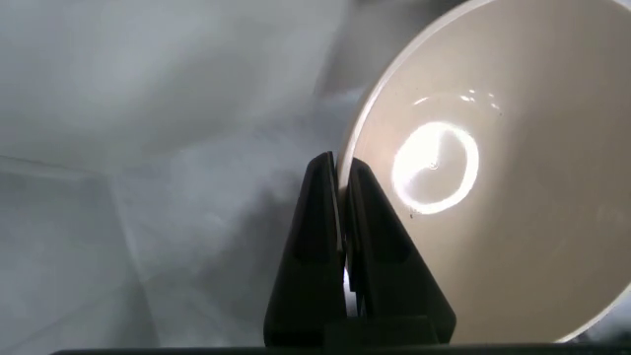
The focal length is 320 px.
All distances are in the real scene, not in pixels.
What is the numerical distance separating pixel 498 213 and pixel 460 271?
38 mm

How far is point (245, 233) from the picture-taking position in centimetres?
70.2

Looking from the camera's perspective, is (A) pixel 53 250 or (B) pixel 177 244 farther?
(B) pixel 177 244

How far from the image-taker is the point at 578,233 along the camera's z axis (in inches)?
6.01

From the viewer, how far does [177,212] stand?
68.3cm

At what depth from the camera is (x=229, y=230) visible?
0.698 meters

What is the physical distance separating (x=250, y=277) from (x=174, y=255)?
0.549 ft

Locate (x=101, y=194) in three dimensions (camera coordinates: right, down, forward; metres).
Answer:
(-0.416, 0.023, 0.625)

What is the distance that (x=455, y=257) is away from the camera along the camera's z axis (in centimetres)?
16.9

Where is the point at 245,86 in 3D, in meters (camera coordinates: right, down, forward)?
(-0.084, -0.115, 0.387)

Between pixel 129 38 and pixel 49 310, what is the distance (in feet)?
1.309

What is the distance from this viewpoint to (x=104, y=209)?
0.622 m

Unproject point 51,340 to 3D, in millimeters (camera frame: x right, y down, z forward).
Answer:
(-336, 201, 410)

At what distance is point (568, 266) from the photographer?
5.91 inches

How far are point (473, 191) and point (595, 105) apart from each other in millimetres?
65

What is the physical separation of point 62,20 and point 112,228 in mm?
552

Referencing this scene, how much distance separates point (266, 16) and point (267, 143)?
0.470 meters

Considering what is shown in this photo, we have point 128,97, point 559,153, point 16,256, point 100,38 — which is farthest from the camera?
point 16,256

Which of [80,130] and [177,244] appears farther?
[177,244]

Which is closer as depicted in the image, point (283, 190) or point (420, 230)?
point (420, 230)

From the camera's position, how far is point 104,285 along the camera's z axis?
551 millimetres

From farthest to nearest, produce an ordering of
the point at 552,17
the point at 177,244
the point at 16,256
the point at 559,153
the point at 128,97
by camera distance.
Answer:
1. the point at 177,244
2. the point at 16,256
3. the point at 128,97
4. the point at 559,153
5. the point at 552,17

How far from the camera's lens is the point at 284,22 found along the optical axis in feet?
0.898
